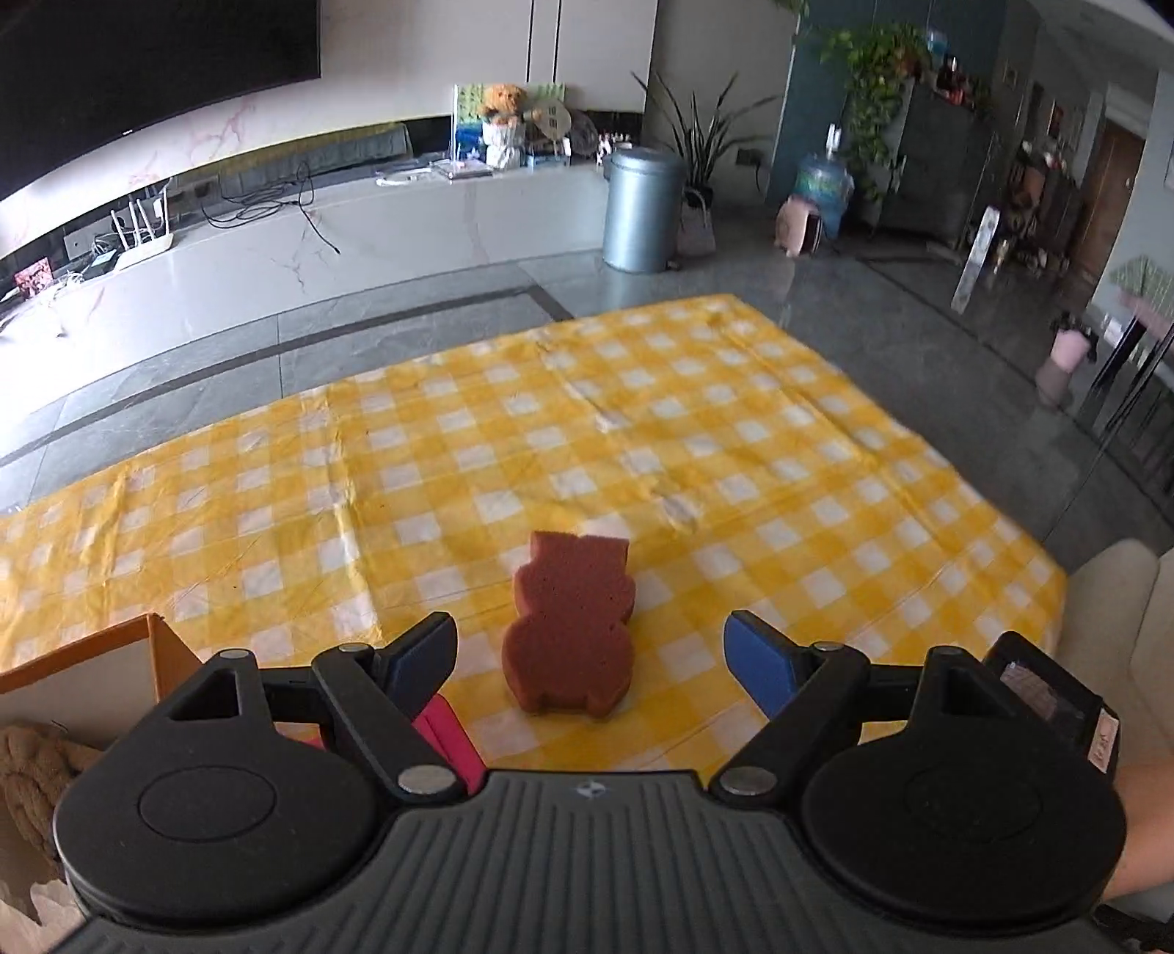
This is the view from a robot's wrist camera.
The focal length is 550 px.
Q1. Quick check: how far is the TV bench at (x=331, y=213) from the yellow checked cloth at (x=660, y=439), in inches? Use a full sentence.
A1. The distance from the TV bench at (x=331, y=213) to the yellow checked cloth at (x=660, y=439) is 51.6 inches.

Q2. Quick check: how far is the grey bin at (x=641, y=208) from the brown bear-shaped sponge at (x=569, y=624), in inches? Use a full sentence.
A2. The distance from the grey bin at (x=641, y=208) to the brown bear-shaped sponge at (x=569, y=624) is 60.4 inches.

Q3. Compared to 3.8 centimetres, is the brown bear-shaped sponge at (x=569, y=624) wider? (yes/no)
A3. yes

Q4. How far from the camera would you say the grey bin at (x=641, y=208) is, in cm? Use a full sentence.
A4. Measured from the camera, the grey bin at (x=641, y=208) is 150.9 centimetres away.

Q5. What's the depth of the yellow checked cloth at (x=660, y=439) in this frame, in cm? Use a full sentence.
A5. The z-distance from the camera to the yellow checked cloth at (x=660, y=439) is 46.2 centimetres.

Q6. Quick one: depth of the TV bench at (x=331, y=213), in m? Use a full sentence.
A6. The distance between the lens and the TV bench at (x=331, y=213) is 1.247 metres.

